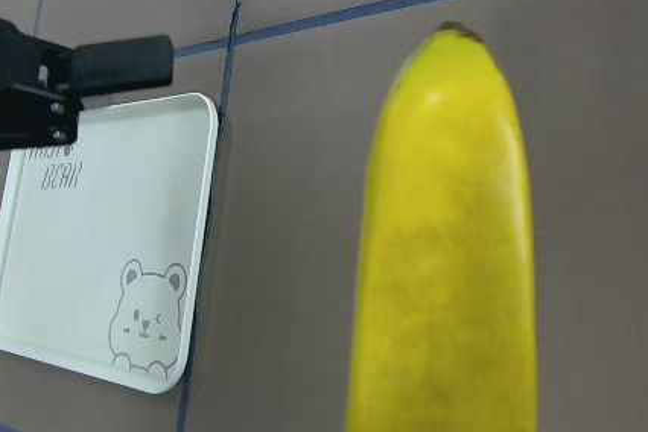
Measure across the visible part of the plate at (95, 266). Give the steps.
Real size ≈ 27.0 cm
Edges: (79, 372), (115, 105)
Size in the image = √((115 − 79)² + (372 − 105)²) = 269 px
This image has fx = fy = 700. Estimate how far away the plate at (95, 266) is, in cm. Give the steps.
Depth = focal length × real size / size in the image = 700 × 27.0 / 269 = 70.3 cm
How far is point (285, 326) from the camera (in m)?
0.538
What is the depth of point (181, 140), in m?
0.665
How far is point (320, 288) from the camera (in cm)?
52.4
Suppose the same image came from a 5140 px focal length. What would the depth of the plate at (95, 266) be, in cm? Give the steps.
Depth = focal length × real size / size in the image = 5140 × 27.0 / 269 = 515.9 cm
